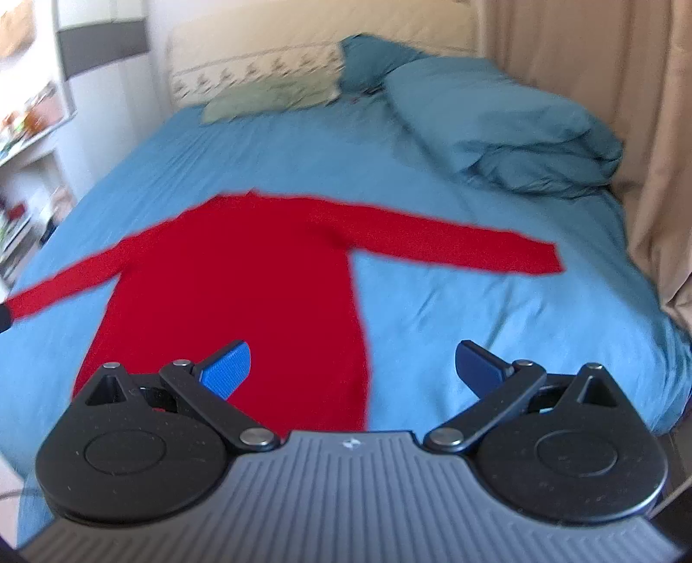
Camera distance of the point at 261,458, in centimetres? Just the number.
5.3

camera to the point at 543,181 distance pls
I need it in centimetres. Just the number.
65.2

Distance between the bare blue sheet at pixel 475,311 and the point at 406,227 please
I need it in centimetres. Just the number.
23.1

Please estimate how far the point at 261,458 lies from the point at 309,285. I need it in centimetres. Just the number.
45.6

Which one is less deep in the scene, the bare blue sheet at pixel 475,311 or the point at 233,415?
point at 233,415

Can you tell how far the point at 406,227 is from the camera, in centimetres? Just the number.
62.3

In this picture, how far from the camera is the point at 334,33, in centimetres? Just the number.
137.6

